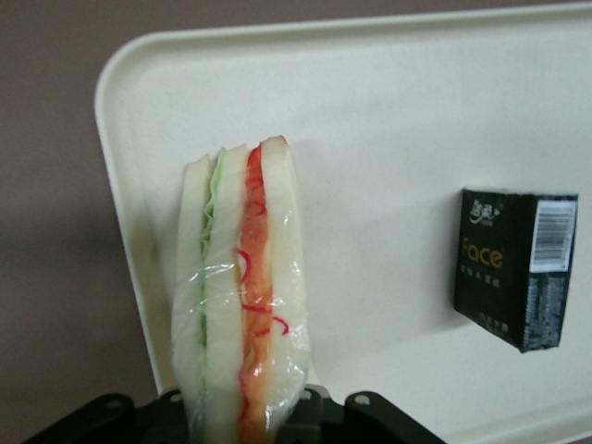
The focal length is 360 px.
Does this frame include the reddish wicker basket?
no
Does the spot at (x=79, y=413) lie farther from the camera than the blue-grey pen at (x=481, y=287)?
not in the image
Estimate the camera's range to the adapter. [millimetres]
not in view
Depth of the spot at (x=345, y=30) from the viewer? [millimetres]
183
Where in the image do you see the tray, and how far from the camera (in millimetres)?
(x=416, y=121), 197mm
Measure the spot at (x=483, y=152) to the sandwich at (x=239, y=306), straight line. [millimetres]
174
